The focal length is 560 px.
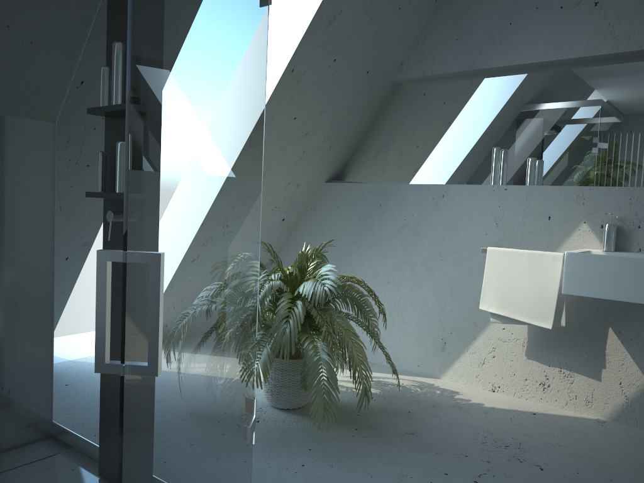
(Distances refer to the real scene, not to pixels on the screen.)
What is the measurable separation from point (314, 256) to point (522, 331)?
132 cm

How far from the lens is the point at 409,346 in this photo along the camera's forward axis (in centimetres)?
366

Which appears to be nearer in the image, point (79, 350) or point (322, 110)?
point (79, 350)

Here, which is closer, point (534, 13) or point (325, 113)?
point (534, 13)

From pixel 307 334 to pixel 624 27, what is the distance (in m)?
2.23

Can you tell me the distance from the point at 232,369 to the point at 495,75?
9.02ft

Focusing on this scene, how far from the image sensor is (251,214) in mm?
1475

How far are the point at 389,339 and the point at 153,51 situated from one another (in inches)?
127

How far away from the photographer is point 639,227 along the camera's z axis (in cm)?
283

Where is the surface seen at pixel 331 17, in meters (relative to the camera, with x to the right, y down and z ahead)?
(0.05, -1.19, 2.97)

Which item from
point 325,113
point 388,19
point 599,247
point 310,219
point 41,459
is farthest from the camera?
point 310,219

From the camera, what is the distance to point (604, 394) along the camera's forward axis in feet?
9.66

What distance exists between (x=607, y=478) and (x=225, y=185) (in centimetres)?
208

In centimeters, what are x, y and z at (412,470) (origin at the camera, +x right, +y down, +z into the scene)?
(37, 94, 228)

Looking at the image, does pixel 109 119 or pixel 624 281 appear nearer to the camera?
pixel 109 119

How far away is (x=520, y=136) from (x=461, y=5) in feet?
2.88

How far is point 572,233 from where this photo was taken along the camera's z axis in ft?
9.91

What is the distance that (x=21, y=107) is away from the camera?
2237 millimetres

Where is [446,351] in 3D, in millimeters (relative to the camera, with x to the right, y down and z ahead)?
(782, 687, 3493)

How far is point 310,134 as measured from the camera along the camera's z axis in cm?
356

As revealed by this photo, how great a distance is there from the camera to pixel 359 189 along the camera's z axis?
3864 mm

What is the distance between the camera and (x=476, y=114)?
3.46 meters

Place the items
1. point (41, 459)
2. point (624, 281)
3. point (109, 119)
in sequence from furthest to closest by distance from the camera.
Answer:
1. point (624, 281)
2. point (41, 459)
3. point (109, 119)
